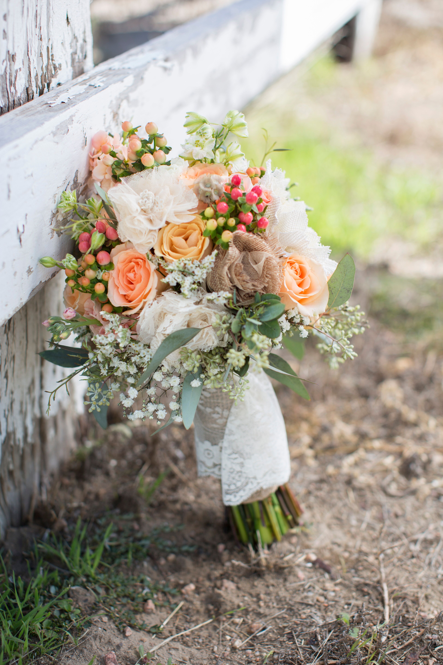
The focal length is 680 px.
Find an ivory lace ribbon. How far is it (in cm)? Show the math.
Pixel: (243, 441)
Endpoints: (248, 373), (250, 501)
Apparent span = sqrt((250 - 248)**2 + (501 - 373)**2) = 128 px
True span ~ 14.7 cm
Depth = focal length * true span / apparent span = 680 * 14.7 / 128 = 78.1 cm
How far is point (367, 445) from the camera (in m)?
1.062
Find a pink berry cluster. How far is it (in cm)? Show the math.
Pixel: (237, 209)
Endpoints: (213, 241), (264, 169)
Apparent span = sqrt((264 - 213)**2 + (241 - 169)**2) = 88 px
True span ~ 8.5 cm
Depth = focal length * true span / apparent span = 680 * 8.5 / 88 = 65.7 cm
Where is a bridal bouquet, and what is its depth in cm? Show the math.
Pixel: (190, 277)
Endpoints: (90, 177), (306, 393)
Apparent span = sqrt((306 - 90)**2 + (393 - 177)**2) = 305 px
True span ~ 30.1 cm
Depth = focal length * true span / apparent span = 680 * 30.1 / 305 = 67.1 cm
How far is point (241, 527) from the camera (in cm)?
84.6
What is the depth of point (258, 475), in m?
0.781
